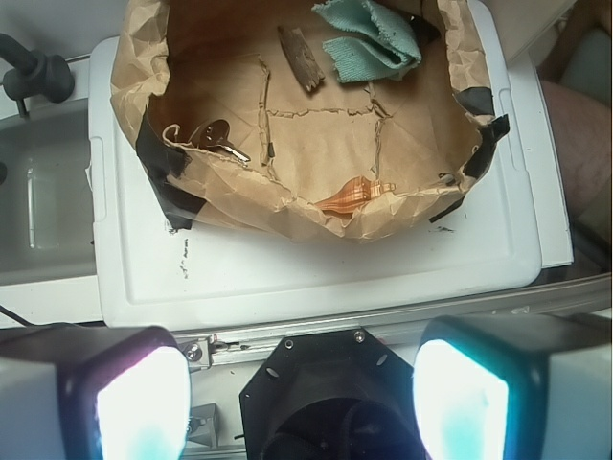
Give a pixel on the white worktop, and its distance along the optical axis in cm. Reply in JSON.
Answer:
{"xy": [288, 278], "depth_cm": 28.7}

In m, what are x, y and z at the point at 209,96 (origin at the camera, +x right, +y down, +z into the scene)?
(-0.080, -0.134, 0.302)

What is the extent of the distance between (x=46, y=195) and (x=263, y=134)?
0.23 m

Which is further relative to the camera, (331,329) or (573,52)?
(573,52)

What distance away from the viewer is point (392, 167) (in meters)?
0.29

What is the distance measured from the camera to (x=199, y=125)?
299 mm

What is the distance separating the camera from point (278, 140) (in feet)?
0.98

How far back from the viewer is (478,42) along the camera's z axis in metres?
0.19

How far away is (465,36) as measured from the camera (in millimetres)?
188

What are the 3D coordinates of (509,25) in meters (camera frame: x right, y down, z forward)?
(0.209, -0.201, 0.276)

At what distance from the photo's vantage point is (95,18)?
28.6 centimetres

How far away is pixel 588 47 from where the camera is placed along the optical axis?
1.295 ft

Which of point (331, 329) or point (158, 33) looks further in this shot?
point (331, 329)

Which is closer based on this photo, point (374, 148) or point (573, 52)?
point (374, 148)

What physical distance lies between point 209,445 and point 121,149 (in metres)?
0.29

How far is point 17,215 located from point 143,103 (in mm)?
240

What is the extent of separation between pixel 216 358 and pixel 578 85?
2.046ft

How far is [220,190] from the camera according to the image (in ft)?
0.58
